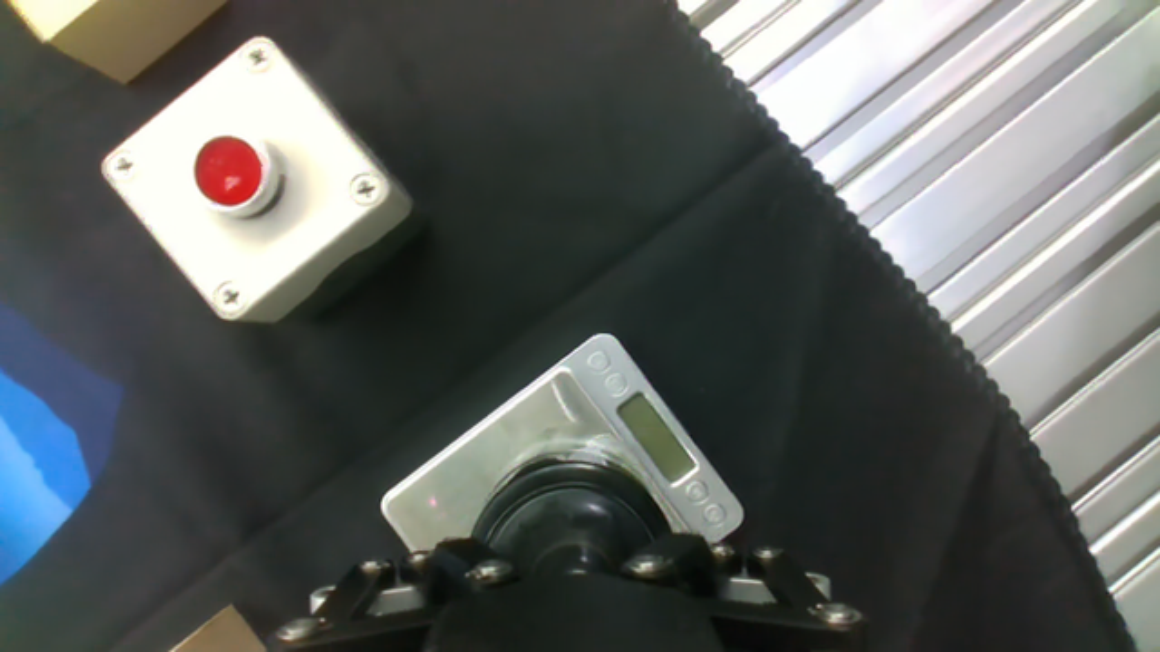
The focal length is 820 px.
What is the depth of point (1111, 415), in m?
0.379
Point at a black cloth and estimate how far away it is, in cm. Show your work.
Location: (638, 220)
Edges: (36, 324), (944, 326)
Size in the image = √((944 - 36)² + (326 - 324)²) = 908 px
Real size ≈ 40.9 cm
Distance = focal length · real size / size in the image = 820 · 40.9 / 908 = 36.9 cm
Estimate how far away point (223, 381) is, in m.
0.369
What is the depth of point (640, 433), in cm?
36.3
